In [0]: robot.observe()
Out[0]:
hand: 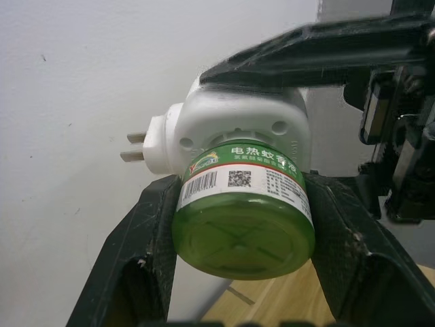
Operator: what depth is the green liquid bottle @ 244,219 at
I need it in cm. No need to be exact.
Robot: approximately 7 centimeters
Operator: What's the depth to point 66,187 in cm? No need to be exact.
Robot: approximately 22 centimeters
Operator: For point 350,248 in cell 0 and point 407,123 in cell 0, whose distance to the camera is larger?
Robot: point 407,123 in cell 0
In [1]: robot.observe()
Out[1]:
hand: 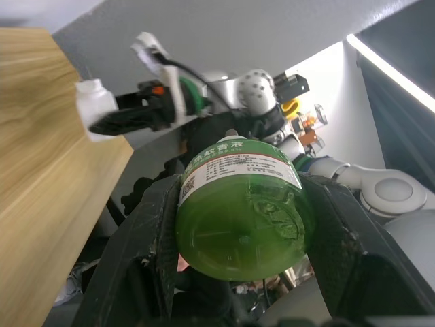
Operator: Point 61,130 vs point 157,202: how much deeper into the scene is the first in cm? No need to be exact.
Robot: approximately 34 centimeters
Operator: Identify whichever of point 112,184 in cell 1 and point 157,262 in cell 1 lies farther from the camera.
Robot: point 112,184 in cell 1
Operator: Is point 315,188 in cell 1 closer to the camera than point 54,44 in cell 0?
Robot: yes
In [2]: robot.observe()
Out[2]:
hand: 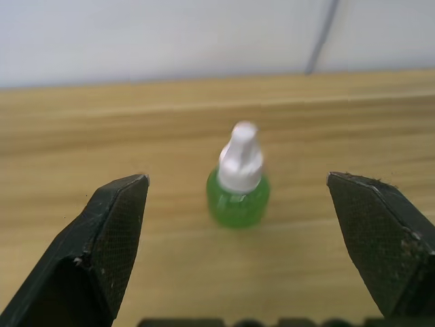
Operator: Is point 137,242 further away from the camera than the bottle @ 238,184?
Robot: no
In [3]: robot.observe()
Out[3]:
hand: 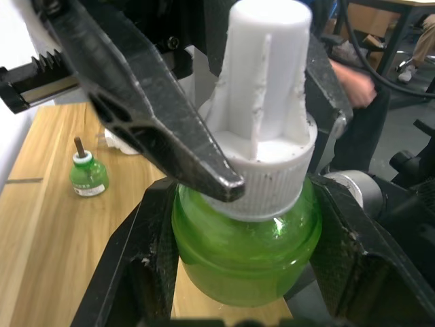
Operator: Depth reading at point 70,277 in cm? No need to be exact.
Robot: approximately 26 centimeters
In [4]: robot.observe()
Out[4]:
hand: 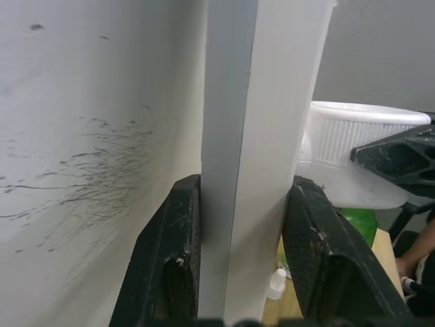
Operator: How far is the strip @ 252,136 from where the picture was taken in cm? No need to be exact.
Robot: approximately 7 centimeters
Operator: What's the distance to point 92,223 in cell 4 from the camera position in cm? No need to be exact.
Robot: approximately 11 centimeters
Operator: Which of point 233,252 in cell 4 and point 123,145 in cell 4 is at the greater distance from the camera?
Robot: point 123,145 in cell 4
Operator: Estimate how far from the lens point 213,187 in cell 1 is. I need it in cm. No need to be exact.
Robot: approximately 7 centimeters
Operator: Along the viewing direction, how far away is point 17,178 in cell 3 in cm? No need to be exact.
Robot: approximately 36 centimeters
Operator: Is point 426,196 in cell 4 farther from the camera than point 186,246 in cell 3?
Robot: yes
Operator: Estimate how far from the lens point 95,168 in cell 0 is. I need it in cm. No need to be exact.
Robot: approximately 23 centimeters
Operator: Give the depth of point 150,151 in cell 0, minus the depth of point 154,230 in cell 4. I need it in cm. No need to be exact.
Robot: 4 centimeters
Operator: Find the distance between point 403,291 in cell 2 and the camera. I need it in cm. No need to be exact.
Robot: approximately 6 centimeters
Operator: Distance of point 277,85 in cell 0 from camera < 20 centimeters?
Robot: yes
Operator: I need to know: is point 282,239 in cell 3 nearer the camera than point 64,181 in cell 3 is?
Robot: yes
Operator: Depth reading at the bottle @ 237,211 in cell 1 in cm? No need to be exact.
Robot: approximately 7 centimeters
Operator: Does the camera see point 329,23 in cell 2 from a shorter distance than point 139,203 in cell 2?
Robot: no
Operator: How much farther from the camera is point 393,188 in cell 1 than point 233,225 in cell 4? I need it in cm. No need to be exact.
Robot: 22 centimeters
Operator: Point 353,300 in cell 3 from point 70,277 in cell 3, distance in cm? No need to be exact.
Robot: approximately 27 centimeters
